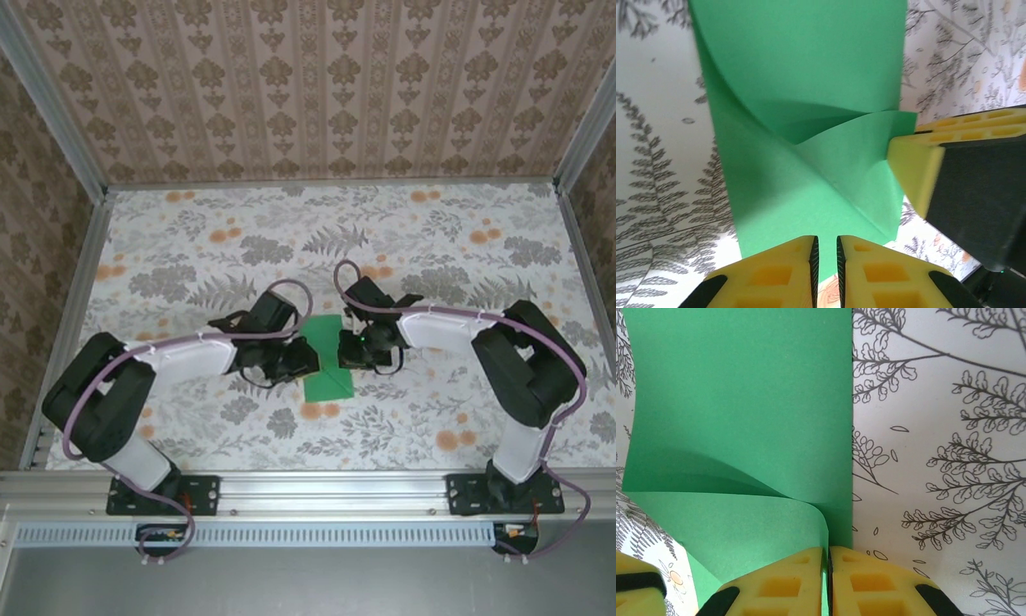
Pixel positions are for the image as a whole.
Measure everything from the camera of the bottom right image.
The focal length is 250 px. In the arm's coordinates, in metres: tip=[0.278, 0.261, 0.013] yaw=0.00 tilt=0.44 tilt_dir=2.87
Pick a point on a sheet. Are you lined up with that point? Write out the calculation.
Sheet: at (744, 404)
Spot straight below the gripper: (828, 553)
Gap right in the picture ~ -0.031 m
Gap up in the picture ~ 0.054 m
Picture right, in the arm's axes = (cos(yaw), sin(yaw)) = (cos(0.00), sin(0.00)) = (1.000, 0.000)
Picture up, in the arm's axes = (-sin(yaw), cos(yaw)) = (0.000, 1.000)
Move = gap right * picture right + gap up * picture up = -0.031 * (1.000, 0.000) + 0.054 * (0.000, 1.000) = (-0.031, 0.054) m
Goal = tip + move = (0.278, 0.261) + (-0.031, 0.054) = (0.247, 0.315) m
Distance to move = sqrt((-0.031)**2 + 0.054**2) = 0.062 m
Lined up (within 0.02 m)? 0.062 >= 0.02, so no
